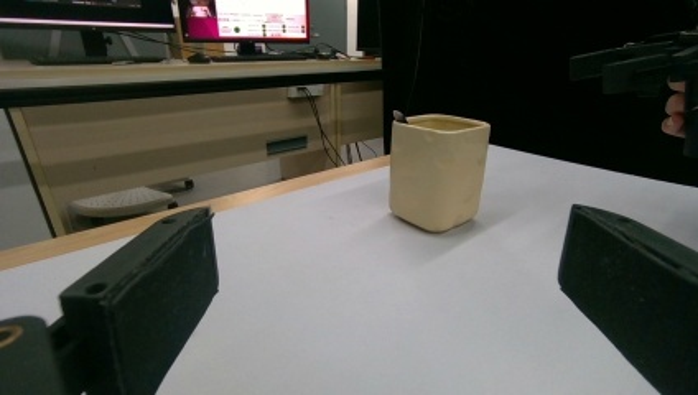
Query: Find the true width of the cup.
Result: Roughly 100 millimeters.
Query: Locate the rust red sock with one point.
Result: I don't see the rust red sock anywhere in the frame.
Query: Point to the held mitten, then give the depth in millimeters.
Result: This photo doesn't show any held mitten.
